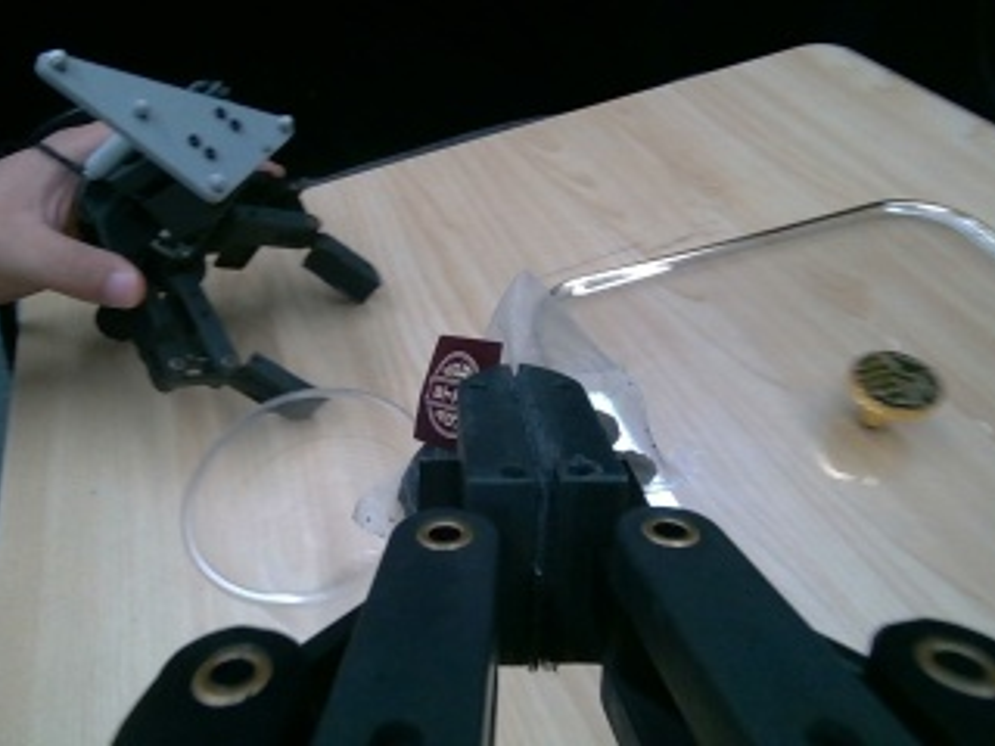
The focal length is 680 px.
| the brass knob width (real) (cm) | 3.3 |
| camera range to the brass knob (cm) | 26.5 |
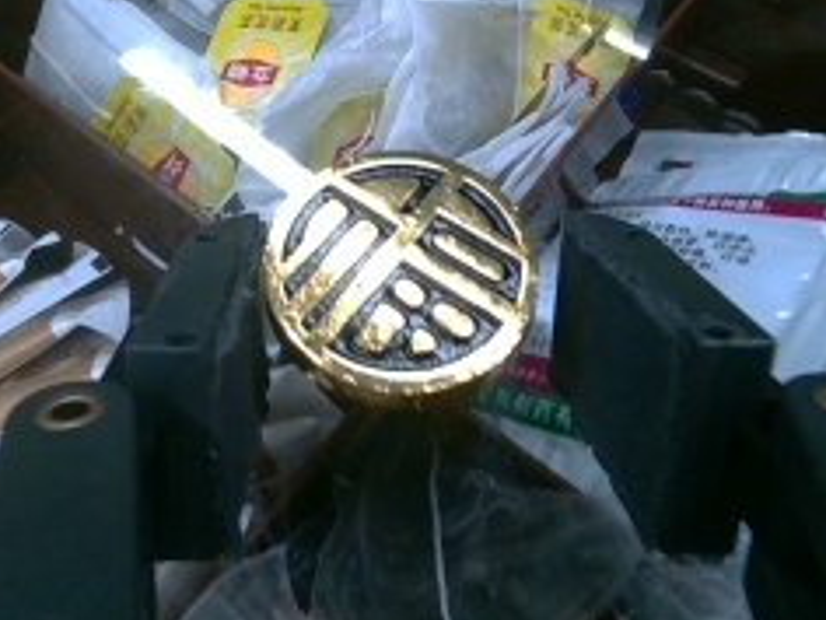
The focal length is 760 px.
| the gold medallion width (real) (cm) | 3.2 |
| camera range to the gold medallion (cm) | 9.1 |
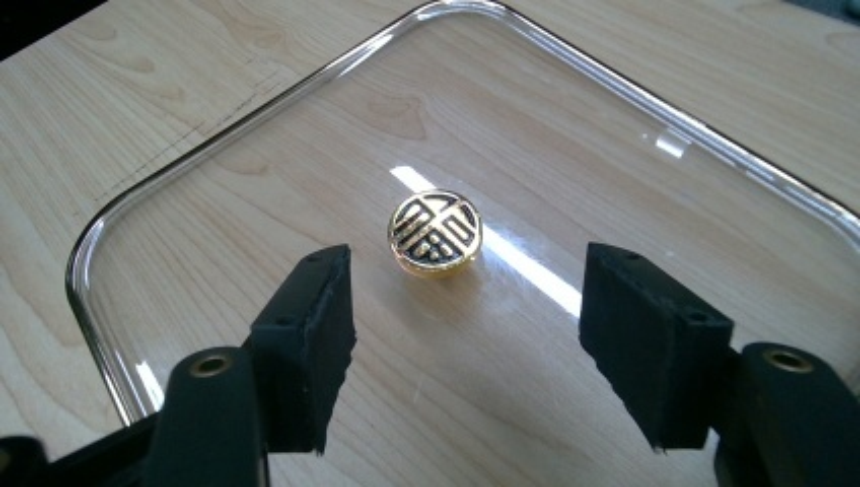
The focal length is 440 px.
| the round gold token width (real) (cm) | 3.2 |
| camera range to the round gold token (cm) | 15.1 |
